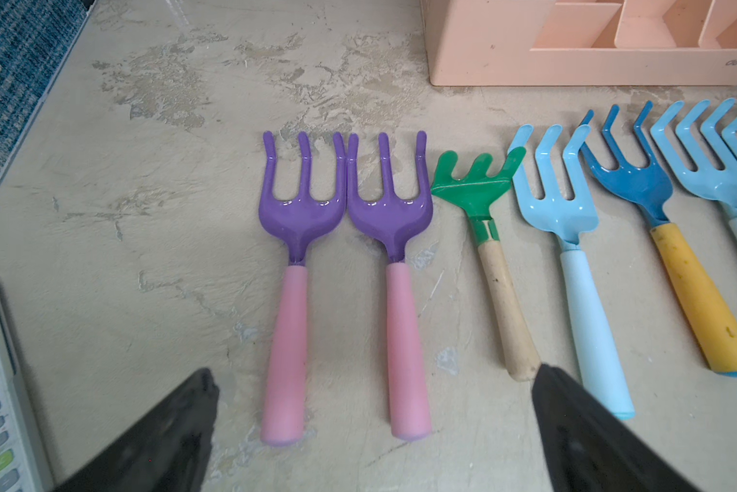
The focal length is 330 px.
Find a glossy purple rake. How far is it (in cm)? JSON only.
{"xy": [393, 218], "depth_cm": 26.7}
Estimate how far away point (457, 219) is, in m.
0.275
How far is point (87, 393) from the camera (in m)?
0.218
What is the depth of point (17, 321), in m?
0.236
